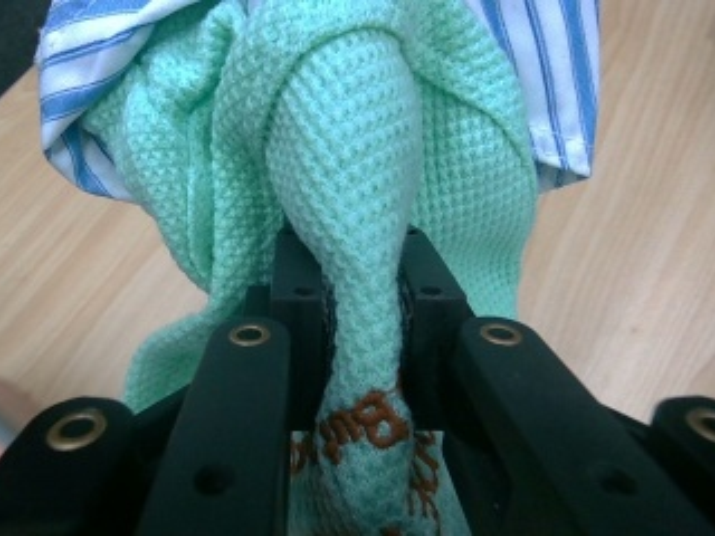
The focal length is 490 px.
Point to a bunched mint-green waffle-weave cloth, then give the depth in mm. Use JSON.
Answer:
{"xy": [365, 168], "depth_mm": 84}

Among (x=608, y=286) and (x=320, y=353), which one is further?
(x=608, y=286)

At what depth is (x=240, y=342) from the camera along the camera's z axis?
0.072m

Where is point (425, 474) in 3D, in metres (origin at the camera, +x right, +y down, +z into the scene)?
(0.012, 0.036, 0.086)

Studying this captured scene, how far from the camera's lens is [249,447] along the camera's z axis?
5.4 centimetres

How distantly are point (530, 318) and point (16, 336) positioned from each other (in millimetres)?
288

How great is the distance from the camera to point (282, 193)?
0.088 metres

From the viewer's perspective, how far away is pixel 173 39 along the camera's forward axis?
101 millimetres

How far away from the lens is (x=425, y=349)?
0.274ft

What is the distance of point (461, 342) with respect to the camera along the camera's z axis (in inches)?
2.97

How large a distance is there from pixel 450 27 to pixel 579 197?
22.1 cm

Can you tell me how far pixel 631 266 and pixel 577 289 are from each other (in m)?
0.033

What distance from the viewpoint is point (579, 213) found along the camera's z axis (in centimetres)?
28.7

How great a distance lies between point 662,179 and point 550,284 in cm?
9.6

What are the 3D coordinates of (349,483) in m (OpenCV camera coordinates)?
(-0.001, 0.035, 0.078)

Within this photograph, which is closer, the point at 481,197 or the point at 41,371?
the point at 481,197

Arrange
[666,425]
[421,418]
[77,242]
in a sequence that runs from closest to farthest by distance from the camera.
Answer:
1. [666,425]
2. [421,418]
3. [77,242]

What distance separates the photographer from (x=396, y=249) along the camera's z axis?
0.087 meters
